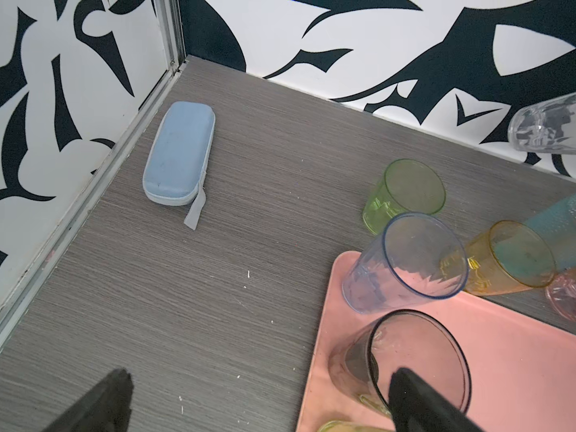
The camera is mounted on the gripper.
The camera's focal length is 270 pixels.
The blue case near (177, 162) — depth, in inches? Number only.
=> 15.6
How should I move, left or right, to get my gripper in line with the blue case?
=> left
